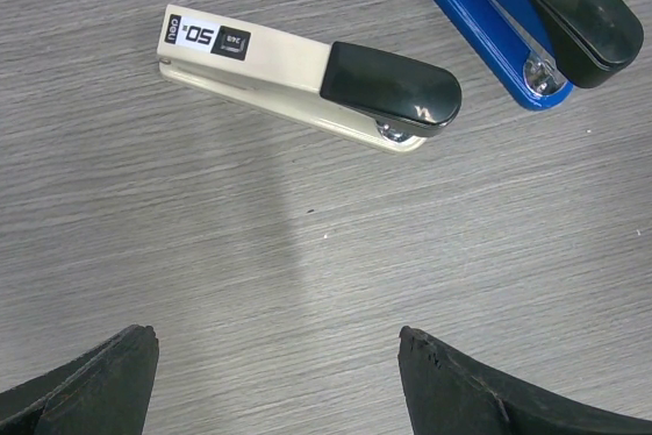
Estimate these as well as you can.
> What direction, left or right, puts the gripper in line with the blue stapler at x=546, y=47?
Right, that's it.
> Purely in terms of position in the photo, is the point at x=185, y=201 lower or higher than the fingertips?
In the photo, the point at x=185, y=201 appears higher than the fingertips.
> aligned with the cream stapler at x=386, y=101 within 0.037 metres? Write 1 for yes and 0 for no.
0
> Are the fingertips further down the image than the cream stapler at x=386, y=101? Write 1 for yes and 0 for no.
1.
